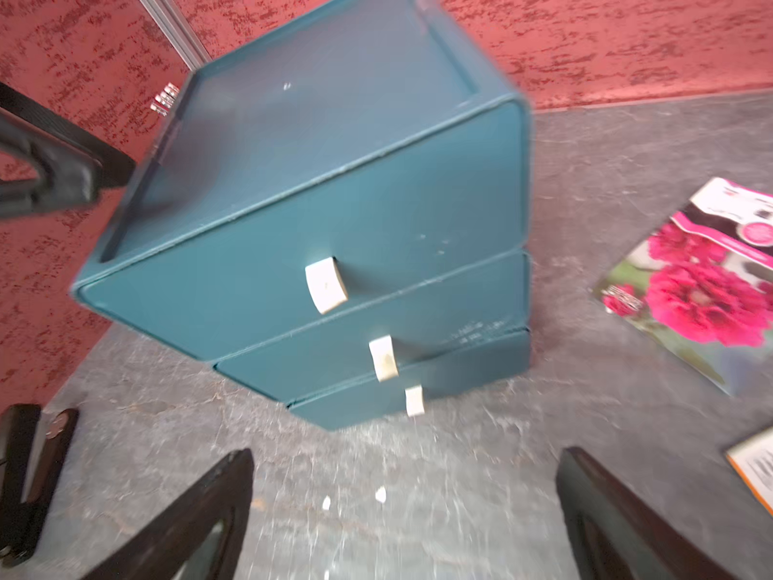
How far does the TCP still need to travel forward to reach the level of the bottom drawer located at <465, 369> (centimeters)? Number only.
13.1
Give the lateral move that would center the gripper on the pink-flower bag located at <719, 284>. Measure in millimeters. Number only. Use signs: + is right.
+255
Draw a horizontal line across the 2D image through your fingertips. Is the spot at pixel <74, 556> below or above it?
below
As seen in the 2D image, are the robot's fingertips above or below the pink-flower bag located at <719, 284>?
below
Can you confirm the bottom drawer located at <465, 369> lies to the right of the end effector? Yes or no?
yes
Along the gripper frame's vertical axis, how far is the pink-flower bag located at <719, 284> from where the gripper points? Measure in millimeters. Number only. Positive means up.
-28
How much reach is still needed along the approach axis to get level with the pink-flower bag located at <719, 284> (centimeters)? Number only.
17.2
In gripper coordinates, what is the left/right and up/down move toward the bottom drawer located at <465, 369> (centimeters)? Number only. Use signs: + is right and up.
(+4.7, -7.5)
